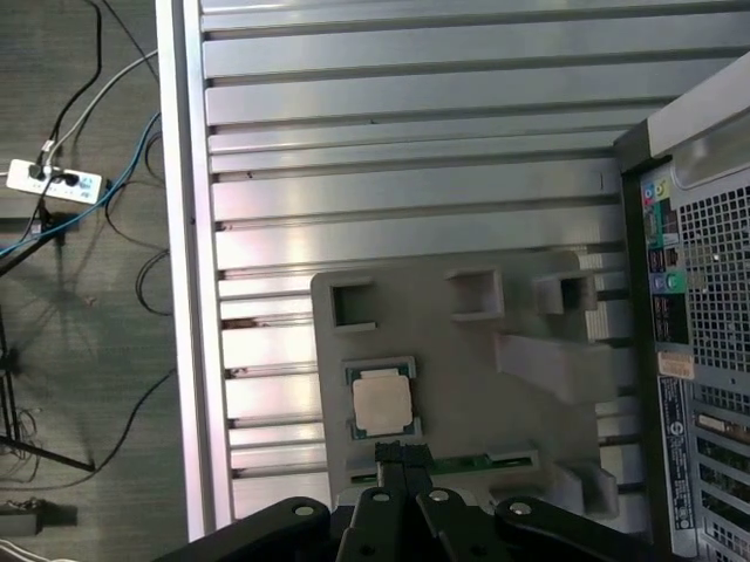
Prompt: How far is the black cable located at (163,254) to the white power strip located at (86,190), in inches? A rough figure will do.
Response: 10 in

